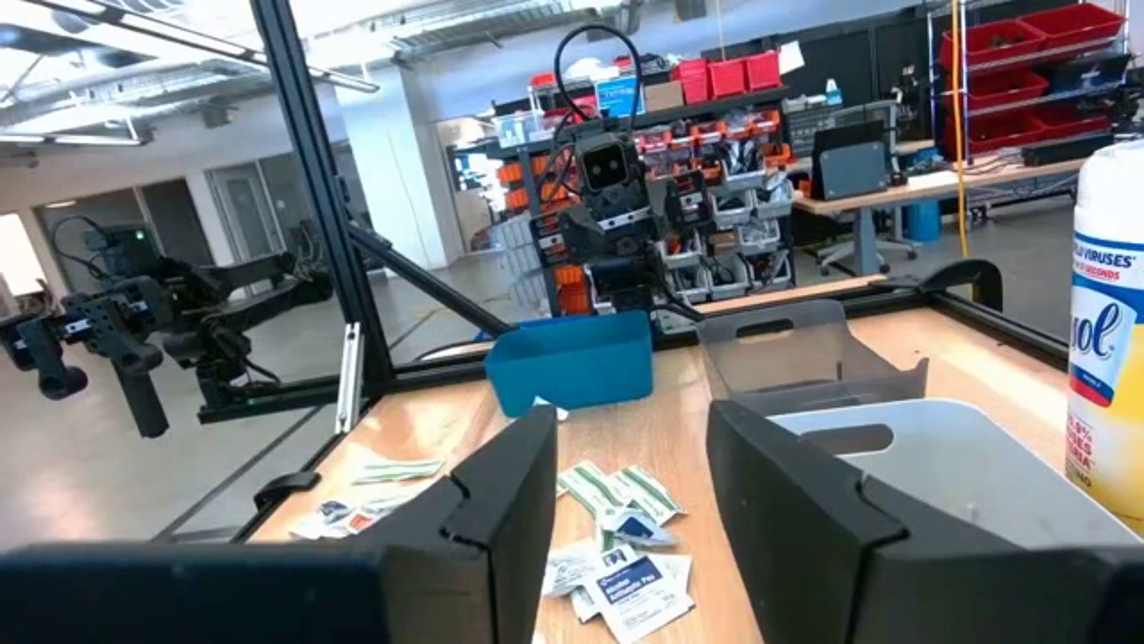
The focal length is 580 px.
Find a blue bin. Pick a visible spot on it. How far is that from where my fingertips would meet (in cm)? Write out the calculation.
Where the fingertips would meet: pixel (633, 425), depth ≈ 10.9 cm
Blue bin: pixel (578, 364), depth ≈ 61.3 cm
Ahead = object depth - fingertip depth = 61.3 - 10.9 = 50.4 cm
Right of the fingertips ≈ -0.9 cm
Down from the fingertips ≈ 2.1 cm
Distance = √(ahead² + right² + down²) = √(50.4² + (-0.9)² + 2.1²) = 50.5 cm
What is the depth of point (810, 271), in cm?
366.6
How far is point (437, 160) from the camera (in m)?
4.63
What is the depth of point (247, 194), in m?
4.37
